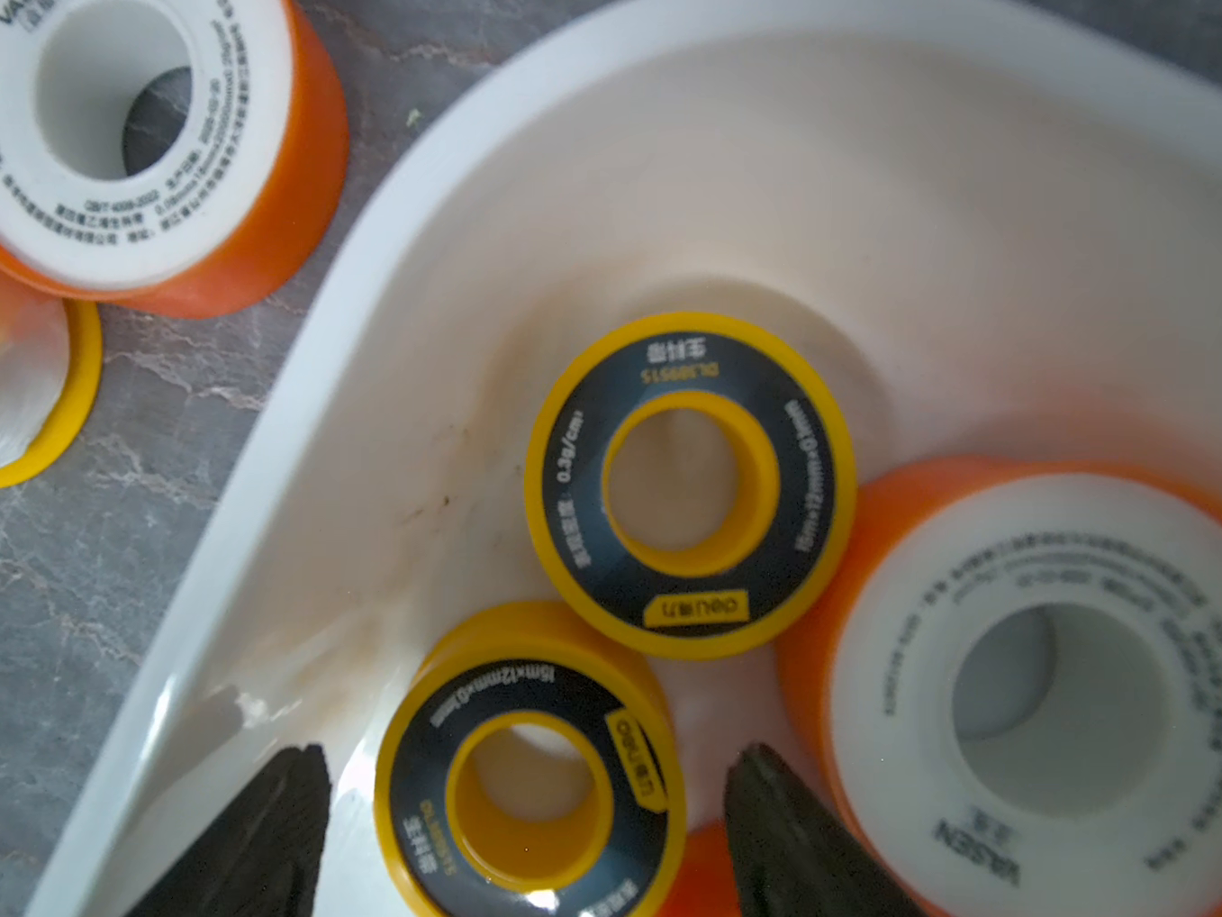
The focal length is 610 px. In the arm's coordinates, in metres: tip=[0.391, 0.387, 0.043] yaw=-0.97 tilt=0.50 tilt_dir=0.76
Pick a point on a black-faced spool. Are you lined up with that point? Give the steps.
Black-faced spool: pixel (426, 830)
Going straight down, the gripper lands at: (532, 747)
Gap right in the image ≈ -0.019 m
Gap up in the image ≈ -0.015 m
Image right, in the arm's axes = (cos(yaw), sin(yaw)) = (cos(-0.97), sin(-0.97)) = (0.565, -0.825)
Image up, in the arm's axes = (-sin(yaw), cos(yaw)) = (0.825, 0.565)
Move = gap right × image right + gap up × image up = -0.019 × (0.565, -0.825) + (-0.015) × (0.825, 0.565) = (-0.023, 0.007) m
Goal = tip + move = (0.391, 0.387) + (-0.023, 0.007) = (0.368, 0.394) m
Distance to move = √((-0.023)² + 0.007²) = 0.024 m
Lined up (within 0.02 m)? 0.024 ≥ 0.02, so no
